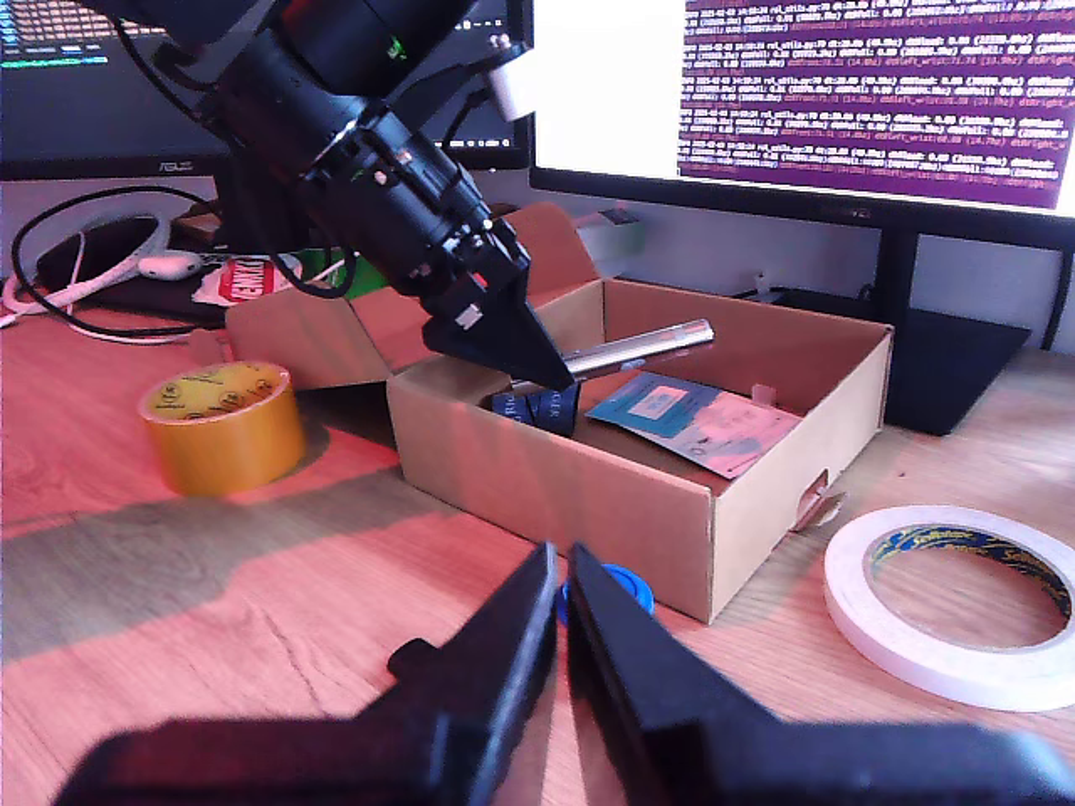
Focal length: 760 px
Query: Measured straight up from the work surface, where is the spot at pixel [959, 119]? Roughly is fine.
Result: 17 cm
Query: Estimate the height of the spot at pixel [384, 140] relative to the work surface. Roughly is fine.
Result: 20 cm
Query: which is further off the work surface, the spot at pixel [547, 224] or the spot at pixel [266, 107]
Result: the spot at pixel [266, 107]
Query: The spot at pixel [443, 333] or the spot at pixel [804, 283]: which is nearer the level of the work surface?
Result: the spot at pixel [804, 283]
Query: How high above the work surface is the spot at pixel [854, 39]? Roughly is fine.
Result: 21 cm
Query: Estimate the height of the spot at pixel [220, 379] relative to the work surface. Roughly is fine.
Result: 4 cm
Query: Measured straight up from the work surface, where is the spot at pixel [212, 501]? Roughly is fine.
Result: 0 cm
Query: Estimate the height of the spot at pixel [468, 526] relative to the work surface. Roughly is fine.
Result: 0 cm
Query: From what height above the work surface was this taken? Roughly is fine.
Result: 24 cm
